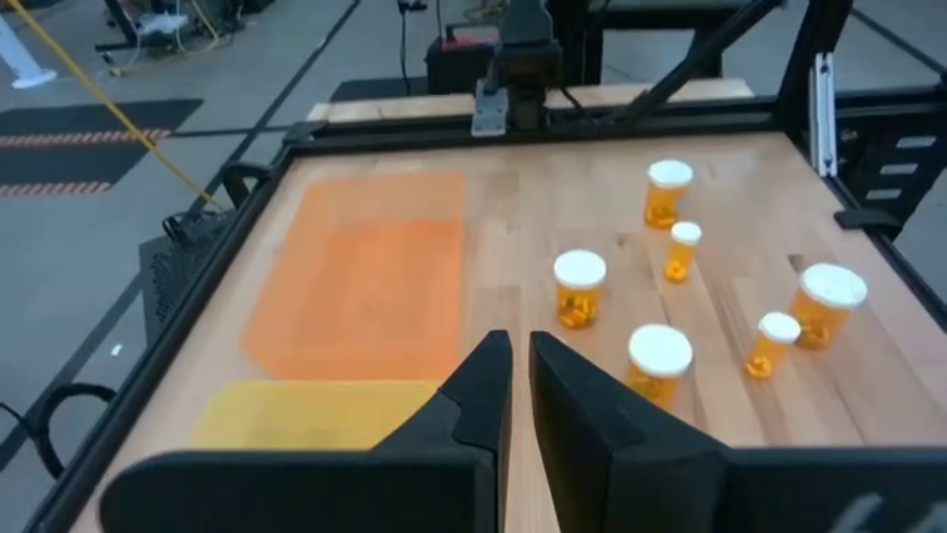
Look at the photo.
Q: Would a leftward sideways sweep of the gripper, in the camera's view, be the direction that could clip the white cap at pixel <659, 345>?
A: No
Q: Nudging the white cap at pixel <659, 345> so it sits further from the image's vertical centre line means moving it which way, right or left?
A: Right
